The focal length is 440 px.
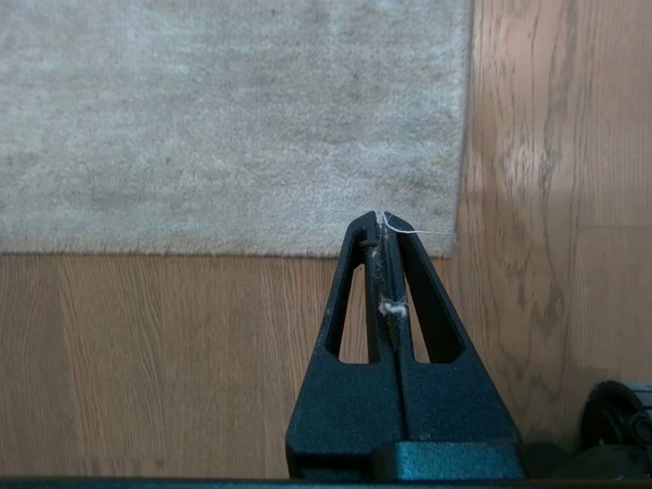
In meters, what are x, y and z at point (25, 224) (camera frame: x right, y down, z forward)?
(-0.374, -0.025, 0.556)

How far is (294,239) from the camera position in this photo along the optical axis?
524 mm

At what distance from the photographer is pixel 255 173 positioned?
20.54 inches

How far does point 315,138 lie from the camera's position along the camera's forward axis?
51.2 cm

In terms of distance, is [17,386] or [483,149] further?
[17,386]

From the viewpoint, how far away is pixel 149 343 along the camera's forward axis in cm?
57.5

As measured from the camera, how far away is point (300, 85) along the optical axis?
1.657 ft

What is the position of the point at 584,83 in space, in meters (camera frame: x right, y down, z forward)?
(0.297, -0.184, 0.493)

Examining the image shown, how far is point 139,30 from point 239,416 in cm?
48.8

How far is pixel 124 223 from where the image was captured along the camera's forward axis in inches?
21.42

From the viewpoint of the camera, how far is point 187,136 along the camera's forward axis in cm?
52.1

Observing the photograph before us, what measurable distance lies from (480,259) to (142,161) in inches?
16.70

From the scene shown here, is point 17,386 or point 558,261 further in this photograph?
point 17,386

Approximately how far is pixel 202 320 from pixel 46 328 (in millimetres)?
216

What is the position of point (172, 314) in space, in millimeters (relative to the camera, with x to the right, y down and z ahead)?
(-196, 91, 566)

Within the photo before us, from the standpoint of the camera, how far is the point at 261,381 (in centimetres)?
57.0

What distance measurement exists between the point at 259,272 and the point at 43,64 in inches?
13.57

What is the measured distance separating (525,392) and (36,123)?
2.256 feet

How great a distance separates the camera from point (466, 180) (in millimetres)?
518

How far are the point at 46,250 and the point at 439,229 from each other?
489 millimetres

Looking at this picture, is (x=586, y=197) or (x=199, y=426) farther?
(x=199, y=426)
